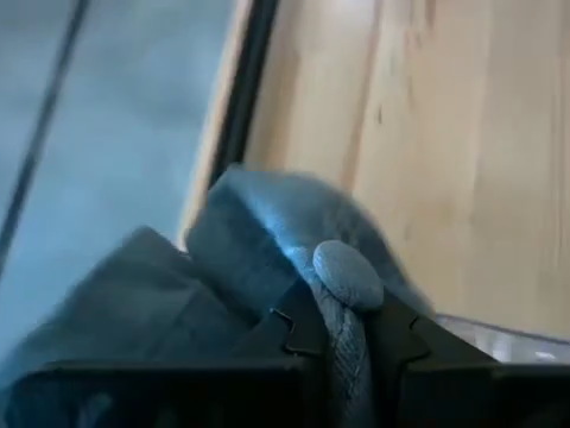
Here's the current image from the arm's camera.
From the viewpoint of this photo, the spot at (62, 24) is 175cm away.
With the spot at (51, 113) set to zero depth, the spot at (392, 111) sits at -135cm.
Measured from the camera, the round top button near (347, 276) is 9cm away.
